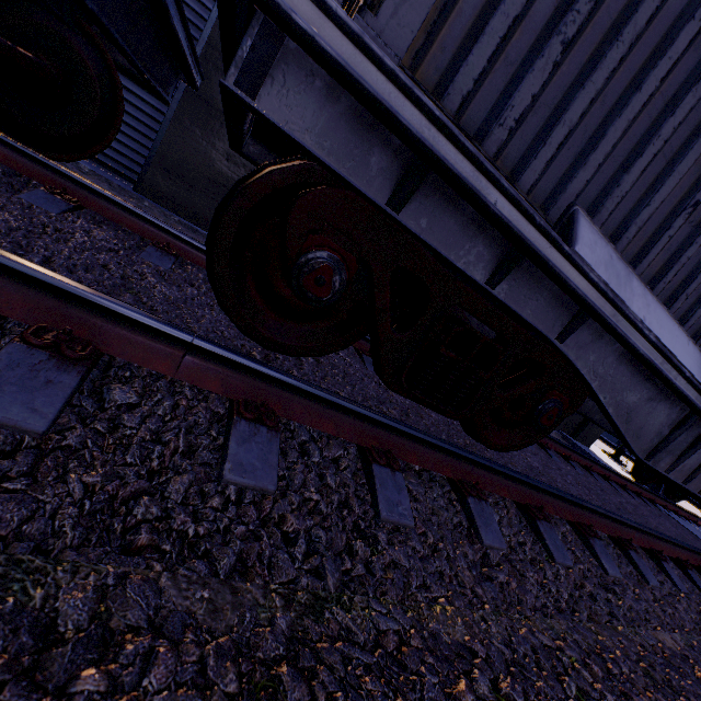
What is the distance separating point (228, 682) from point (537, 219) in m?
1.97

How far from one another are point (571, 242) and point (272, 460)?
5.93ft

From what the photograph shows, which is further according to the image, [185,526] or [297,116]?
[297,116]

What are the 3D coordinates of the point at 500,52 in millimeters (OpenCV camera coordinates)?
(643, -1283, 1507)

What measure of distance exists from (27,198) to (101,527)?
2.61 metres

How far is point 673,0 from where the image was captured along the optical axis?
1638 millimetres

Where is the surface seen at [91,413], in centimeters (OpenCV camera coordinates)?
(-88, 21, 120)

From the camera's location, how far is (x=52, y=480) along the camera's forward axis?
3.19 ft

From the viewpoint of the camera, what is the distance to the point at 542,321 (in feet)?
6.86

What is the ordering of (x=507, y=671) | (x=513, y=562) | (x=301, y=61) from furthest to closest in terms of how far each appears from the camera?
(x=513, y=562), (x=507, y=671), (x=301, y=61)

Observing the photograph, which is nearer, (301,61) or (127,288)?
(301,61)

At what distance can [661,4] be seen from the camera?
5.26 feet

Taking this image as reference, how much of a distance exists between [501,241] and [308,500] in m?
1.55

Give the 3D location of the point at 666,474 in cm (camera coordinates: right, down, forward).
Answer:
(302, 119, 335)

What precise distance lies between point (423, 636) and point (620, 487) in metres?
8.10

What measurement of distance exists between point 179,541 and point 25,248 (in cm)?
177

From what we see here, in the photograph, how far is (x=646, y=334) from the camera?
7.20ft

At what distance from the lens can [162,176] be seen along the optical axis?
5.23 m

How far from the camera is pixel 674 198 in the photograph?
83.8 inches

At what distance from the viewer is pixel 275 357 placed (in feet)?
8.13

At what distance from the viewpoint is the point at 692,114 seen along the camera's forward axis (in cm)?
192

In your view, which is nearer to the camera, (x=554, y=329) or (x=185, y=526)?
(x=185, y=526)

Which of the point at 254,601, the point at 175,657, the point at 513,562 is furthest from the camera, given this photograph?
the point at 513,562
